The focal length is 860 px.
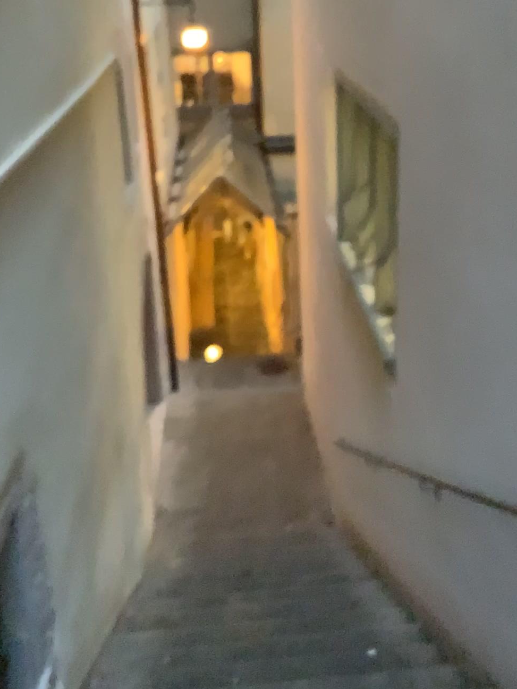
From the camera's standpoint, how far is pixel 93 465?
165 inches

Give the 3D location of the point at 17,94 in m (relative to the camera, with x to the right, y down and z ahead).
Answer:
(-0.84, -0.88, 3.03)

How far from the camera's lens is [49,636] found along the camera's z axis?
10.3ft

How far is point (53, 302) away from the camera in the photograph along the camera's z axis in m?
3.34

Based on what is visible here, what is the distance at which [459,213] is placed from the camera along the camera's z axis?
325cm

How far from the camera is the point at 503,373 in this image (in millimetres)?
2910

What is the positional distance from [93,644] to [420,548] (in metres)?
1.64

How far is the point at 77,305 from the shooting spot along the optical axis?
3947 millimetres

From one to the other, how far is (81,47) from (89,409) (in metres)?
1.81

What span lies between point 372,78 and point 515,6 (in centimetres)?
227

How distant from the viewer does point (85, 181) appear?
428 centimetres

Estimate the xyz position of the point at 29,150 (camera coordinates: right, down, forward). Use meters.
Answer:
(-0.81, -0.69, 3.06)

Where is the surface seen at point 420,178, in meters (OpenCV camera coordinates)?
(0.71, -0.73, 3.75)

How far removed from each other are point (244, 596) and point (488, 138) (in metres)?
3.22

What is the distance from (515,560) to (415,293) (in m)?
1.40

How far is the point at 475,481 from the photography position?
3349mm

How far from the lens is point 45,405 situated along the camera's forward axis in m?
3.20
